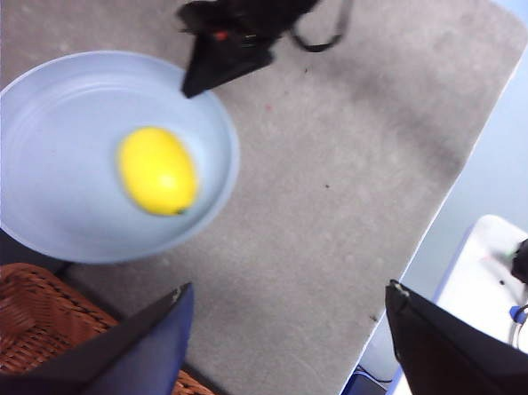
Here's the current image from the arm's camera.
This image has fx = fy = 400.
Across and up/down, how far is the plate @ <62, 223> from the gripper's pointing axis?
8.7 inches to the left; 2.9 inches down

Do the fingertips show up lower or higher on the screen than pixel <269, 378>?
higher

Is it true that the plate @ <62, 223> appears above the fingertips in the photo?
yes

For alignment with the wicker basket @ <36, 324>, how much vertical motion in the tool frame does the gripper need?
5.8 inches down

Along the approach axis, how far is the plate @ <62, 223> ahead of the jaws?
9.8 inches

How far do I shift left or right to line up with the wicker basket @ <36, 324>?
8.9 inches to the left

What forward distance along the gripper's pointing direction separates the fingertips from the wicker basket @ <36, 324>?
7.4 inches

